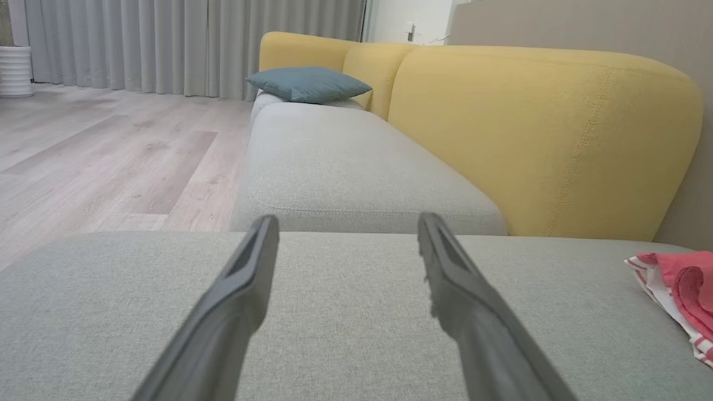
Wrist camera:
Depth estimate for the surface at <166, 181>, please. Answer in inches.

59 in

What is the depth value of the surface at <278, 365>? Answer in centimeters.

28 cm

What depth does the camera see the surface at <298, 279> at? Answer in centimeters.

38 cm

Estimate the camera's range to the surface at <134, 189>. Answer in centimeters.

138 cm

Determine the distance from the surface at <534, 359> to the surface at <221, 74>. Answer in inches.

153 in

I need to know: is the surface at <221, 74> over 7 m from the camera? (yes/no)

No

